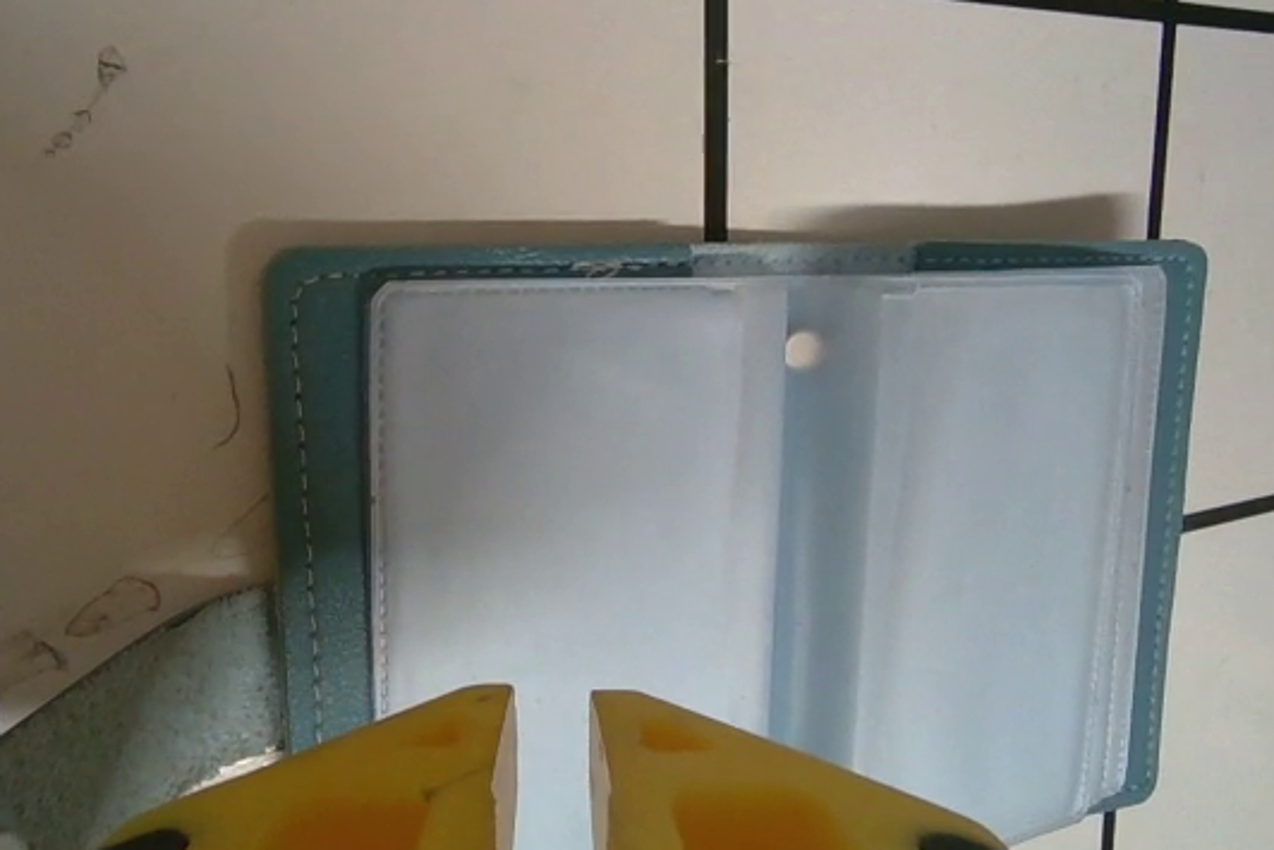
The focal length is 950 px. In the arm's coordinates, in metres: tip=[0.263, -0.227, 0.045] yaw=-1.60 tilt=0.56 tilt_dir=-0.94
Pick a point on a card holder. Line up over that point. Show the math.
Card holder: pixel (856, 539)
Spot straight below the gripper: (435, 618)
Gap right in the picture: about 0.065 m
Gap up in the picture: about 0.004 m
Picture right, in the arm's axes = (cos(yaw), sin(yaw)) = (cos(-1.60), sin(-1.60)) = (-0.029, -1.000)
Picture up, in the arm's axes = (-sin(yaw), cos(yaw)) = (1.000, -0.029)
Move = gap right * picture right + gap up * picture up = 0.065 * (-0.029, -1.000) + 0.004 * (1.000, -0.029) = (0.002, -0.065) m
Target = tip + move = (0.263, -0.227) + (0.002, -0.065) = (0.265, -0.292) m
Distance to move = sqrt(0.002^2 + (-0.065)^2) = 0.065 m
Lined up before the move (within 0.02 m)? 0.065 >= 0.02, so no
